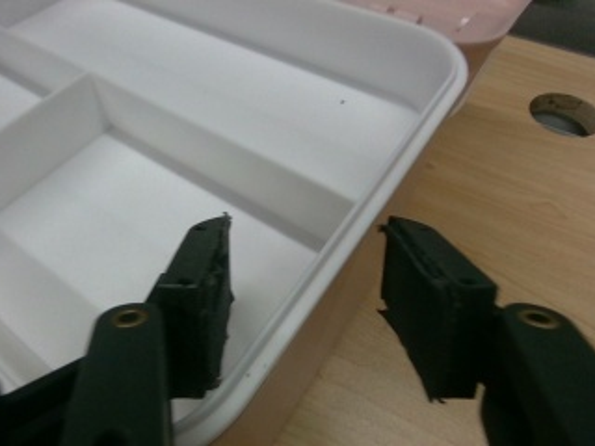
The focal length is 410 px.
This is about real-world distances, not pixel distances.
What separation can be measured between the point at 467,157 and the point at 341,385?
0.18m

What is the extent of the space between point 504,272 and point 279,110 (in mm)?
155

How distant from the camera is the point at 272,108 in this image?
0.18m

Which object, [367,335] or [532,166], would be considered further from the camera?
[532,166]

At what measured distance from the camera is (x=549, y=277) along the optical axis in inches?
9.01

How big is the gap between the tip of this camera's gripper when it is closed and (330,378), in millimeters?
110

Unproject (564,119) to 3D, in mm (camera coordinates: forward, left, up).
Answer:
(329, -210, 81)

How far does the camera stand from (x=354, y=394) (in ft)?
0.63

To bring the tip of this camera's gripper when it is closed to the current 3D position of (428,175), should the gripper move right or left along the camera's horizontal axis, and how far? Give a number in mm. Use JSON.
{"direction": "right", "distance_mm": 84}

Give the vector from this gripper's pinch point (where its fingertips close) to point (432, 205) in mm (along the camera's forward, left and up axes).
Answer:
(147, -82, 18)

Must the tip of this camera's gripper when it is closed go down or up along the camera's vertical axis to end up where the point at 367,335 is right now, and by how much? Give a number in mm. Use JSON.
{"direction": "down", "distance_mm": 51}

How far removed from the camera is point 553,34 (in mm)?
1405

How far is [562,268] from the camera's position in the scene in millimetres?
233

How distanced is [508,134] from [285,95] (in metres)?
0.20

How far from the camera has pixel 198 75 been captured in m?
0.19

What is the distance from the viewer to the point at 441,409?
18.9 cm

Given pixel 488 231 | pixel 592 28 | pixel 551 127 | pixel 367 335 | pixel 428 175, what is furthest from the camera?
pixel 592 28

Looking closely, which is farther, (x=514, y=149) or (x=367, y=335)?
(x=514, y=149)

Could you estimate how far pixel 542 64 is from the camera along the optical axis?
13.63 inches

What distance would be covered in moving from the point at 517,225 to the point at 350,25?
0.16m

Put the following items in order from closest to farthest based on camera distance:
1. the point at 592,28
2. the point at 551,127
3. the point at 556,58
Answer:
the point at 551,127, the point at 556,58, the point at 592,28

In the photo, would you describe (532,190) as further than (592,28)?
No

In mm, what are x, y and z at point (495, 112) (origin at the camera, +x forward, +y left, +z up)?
(311, -148, 83)

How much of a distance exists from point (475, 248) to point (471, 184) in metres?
0.05

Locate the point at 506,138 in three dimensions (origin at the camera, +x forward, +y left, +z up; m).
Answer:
(0.294, -0.148, 0.060)

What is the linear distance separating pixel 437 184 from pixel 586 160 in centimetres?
10.5

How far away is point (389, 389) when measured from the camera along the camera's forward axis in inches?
7.65
